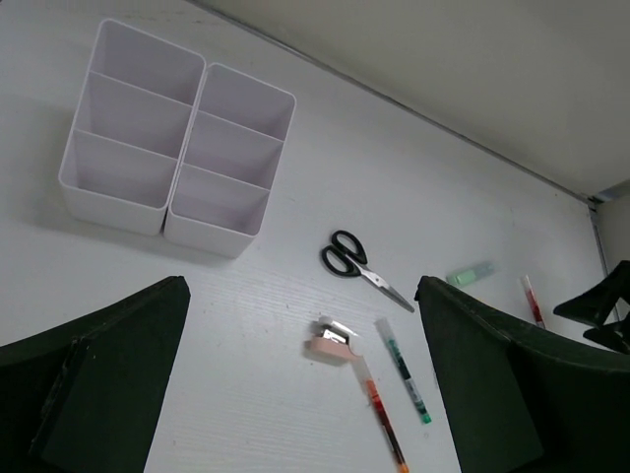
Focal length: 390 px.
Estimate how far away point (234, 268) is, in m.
0.45
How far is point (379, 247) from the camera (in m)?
0.56
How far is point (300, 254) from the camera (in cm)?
50.0
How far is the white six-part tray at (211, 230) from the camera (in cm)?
39.8
